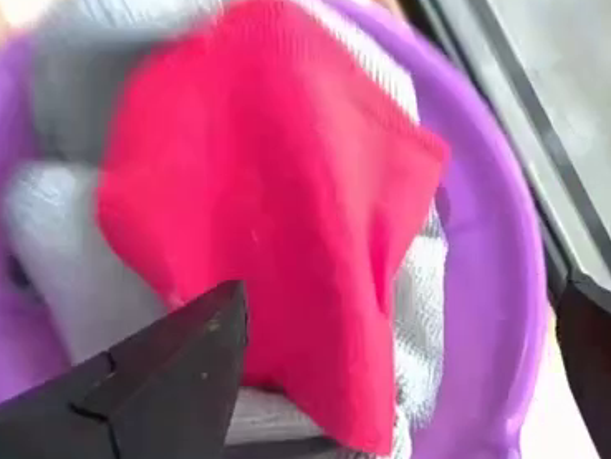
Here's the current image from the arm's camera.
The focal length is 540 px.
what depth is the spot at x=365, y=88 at 14.8 cm
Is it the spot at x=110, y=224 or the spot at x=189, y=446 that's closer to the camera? the spot at x=189, y=446
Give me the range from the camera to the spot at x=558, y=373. 32.0 cm
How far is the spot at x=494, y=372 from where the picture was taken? 16.0 cm
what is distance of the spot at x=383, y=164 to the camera 14.8 cm
